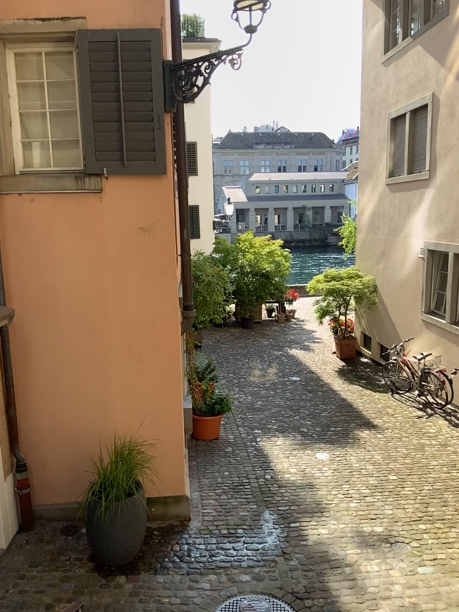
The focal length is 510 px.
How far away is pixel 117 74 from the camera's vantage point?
14.9 feet

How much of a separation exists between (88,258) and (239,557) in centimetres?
313

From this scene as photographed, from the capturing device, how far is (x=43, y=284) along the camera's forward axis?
4.89 meters

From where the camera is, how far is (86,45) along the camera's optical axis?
4508mm

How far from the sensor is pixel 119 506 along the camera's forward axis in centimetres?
437

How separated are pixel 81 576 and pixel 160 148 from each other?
12.7 feet

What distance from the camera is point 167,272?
16.0 ft

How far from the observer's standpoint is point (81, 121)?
463 cm

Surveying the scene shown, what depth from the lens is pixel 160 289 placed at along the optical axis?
16.1 feet

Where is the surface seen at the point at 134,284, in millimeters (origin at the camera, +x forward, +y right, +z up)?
(4910, -931, 190)

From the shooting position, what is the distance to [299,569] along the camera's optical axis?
14.7 feet

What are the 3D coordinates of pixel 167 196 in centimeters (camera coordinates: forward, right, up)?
(474, -59, 101)

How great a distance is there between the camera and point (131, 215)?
4.80 meters

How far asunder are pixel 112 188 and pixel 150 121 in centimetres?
70

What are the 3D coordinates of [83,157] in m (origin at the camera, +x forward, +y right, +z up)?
(4.70, -1.35, 1.35)
